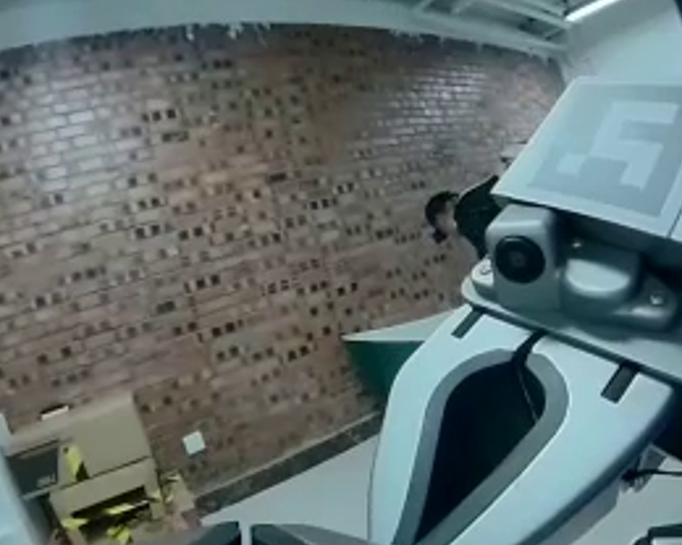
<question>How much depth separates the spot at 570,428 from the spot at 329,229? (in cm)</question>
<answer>208 cm.</answer>
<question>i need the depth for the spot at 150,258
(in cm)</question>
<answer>165 cm.</answer>
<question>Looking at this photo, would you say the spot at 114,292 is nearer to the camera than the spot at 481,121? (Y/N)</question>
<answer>Y.</answer>
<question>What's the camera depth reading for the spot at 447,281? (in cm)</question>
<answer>267 cm.</answer>
